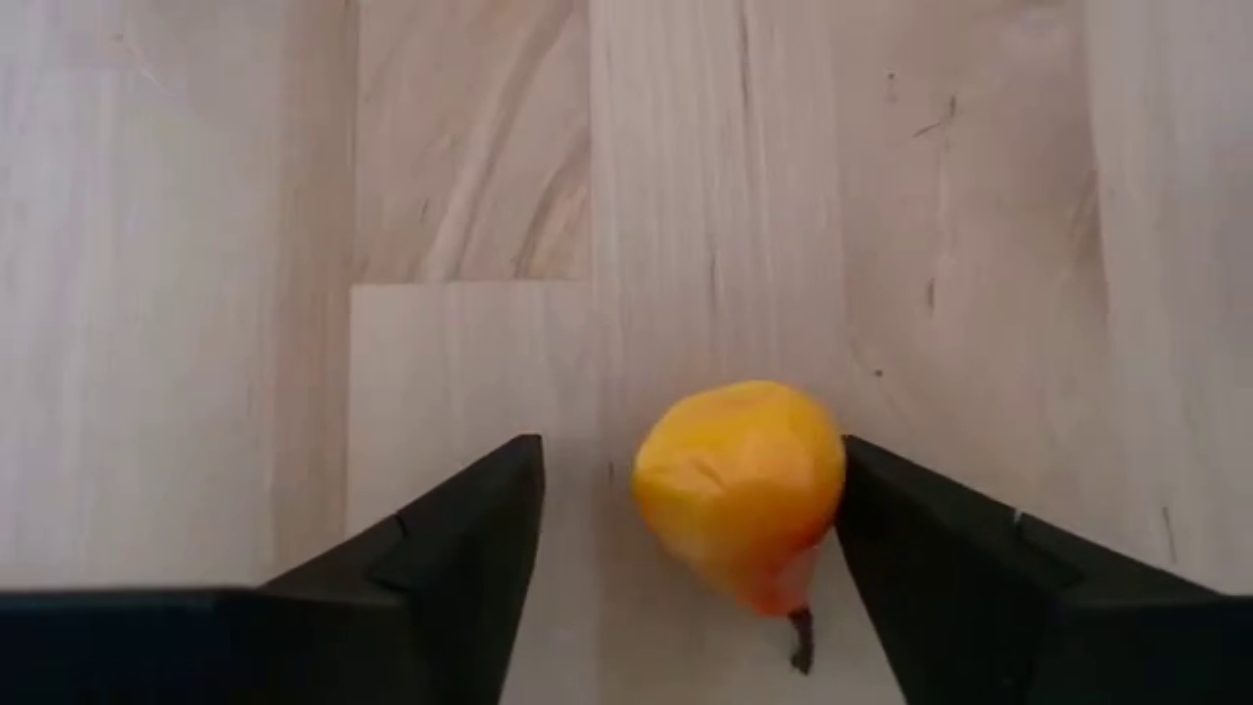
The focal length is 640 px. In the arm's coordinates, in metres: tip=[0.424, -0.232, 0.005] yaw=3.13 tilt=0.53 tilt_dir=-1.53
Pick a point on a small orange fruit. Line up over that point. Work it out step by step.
Small orange fruit: pixel (742, 492)
Going straight down, the gripper lands at: (690, 469)
Gap right in the picture ≈ 0.005 m
Gap up in the picture ≈ -0.003 m
Picture right, in the arm's axes = (cos(yaw), sin(yaw)) = (cos(3.13), sin(3.13)) = (-1.000, 0.012)
Picture up, in the arm's axes = (-sin(yaw), cos(yaw)) = (-0.012, -1.000)
Move = gap right × picture right + gap up × picture up = 0.005 × (-1.000, 0.012) + (-0.003) × (-0.012, -1.000) = (-0.005, 0.003) m
Goal = tip + move = (0.424, -0.232) + (-0.005, 0.003) = (0.419, -0.229) m
Length of the move = √((-0.005)² + 0.003²) = 0.006 m
Lined up before moving (within 0.02 m)? 0.006 < 0.02, so yes
